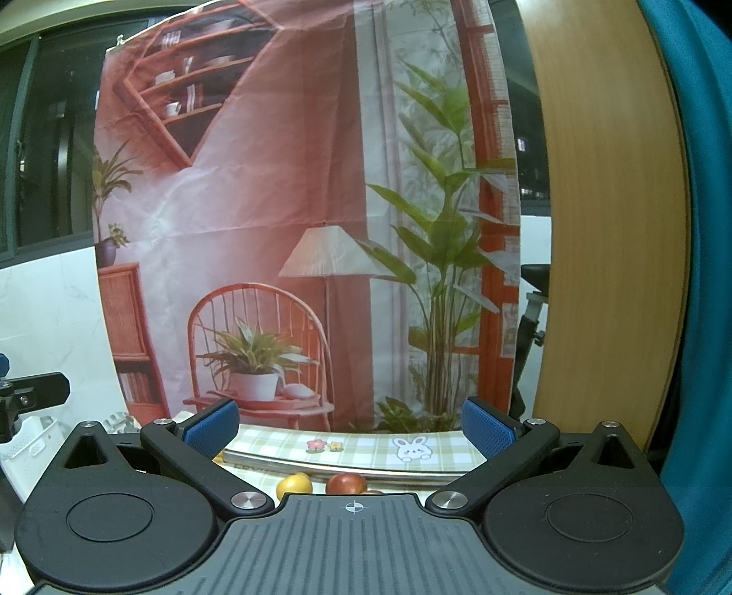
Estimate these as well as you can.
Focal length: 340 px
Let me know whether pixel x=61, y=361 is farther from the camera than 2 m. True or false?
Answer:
false
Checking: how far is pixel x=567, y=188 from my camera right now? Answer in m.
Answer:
0.552 m
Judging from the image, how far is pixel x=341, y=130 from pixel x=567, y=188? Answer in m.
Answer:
0.530 m
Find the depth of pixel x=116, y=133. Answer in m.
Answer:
0.747 m
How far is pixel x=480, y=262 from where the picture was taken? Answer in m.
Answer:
0.796 m
